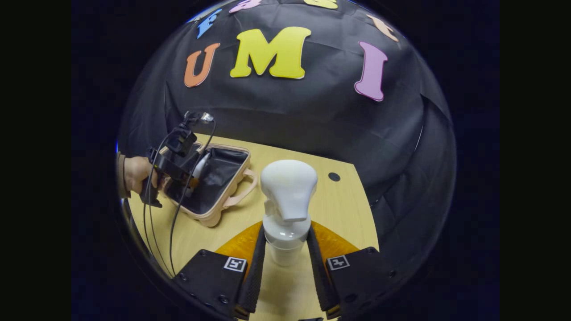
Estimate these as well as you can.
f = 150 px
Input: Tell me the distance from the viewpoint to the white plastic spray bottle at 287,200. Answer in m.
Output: 0.089 meters
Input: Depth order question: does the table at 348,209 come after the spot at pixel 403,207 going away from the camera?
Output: No
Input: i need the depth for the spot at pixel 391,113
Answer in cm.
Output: 52.7 centimeters
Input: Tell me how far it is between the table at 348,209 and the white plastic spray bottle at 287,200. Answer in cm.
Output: 45.2 centimeters
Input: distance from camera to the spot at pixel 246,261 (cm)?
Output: 7.1 centimeters
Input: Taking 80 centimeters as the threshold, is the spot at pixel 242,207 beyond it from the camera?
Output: No
